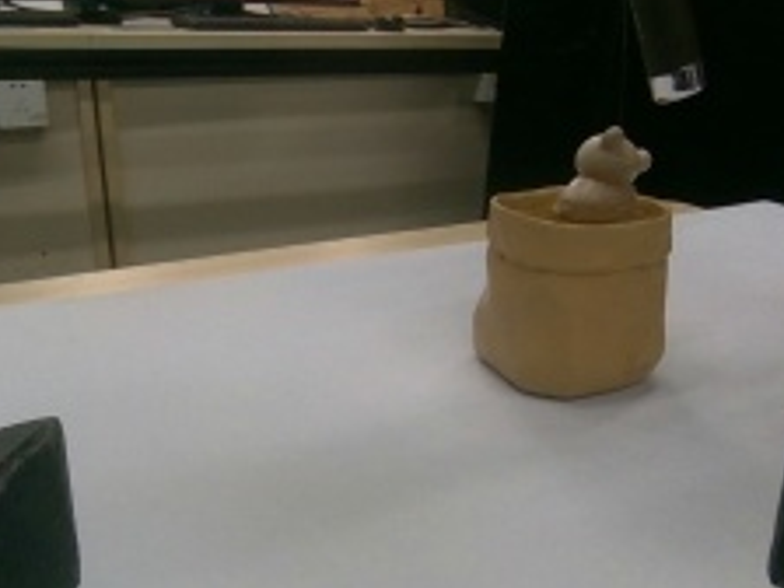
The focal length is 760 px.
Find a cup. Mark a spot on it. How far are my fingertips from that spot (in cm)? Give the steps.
Where the fingertips would meet: pixel (412, 450), depth ≈ 11.4 cm
Cup: pixel (572, 295), depth ≈ 31.0 cm
Forward = object depth - fingertip depth = 31.0 - 11.4 = 19.6 cm
Right of the fingertips ≈ 8.2 cm
Down from the fingertips ≈ -5.0 cm
Straight-line distance = √(forward² + right² + down²) = √(19.6² + 8.2² + (-5.0)²) = 21.8 cm
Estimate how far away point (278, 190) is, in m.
1.630
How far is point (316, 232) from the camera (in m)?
1.720
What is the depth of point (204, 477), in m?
0.272
